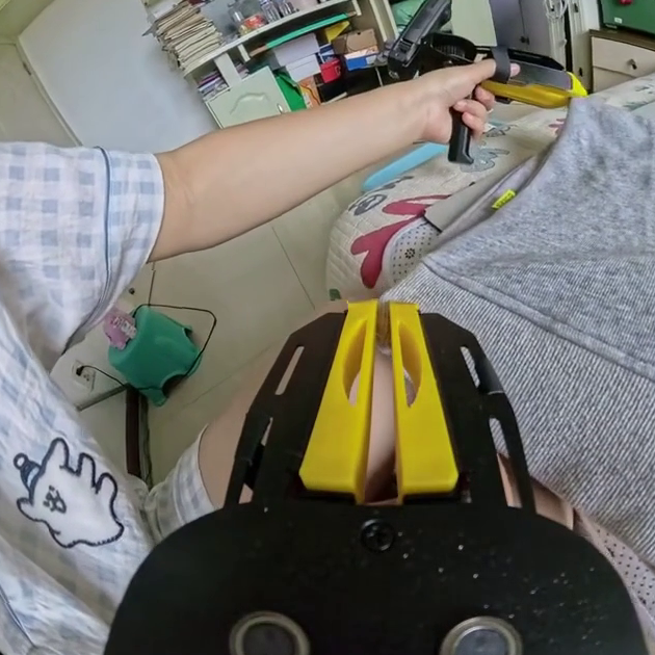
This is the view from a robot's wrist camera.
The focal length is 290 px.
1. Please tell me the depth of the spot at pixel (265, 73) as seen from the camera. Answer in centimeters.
Approximately 140.9 centimeters
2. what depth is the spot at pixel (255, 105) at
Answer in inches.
Approximately 59.7 inches
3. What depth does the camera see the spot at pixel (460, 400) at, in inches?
Approximately 2.8 inches
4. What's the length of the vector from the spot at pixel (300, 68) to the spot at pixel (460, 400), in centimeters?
Approximately 242.4 centimeters
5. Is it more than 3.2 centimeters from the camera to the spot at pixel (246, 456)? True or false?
True
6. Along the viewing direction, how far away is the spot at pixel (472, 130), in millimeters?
Approximately 222 millimeters
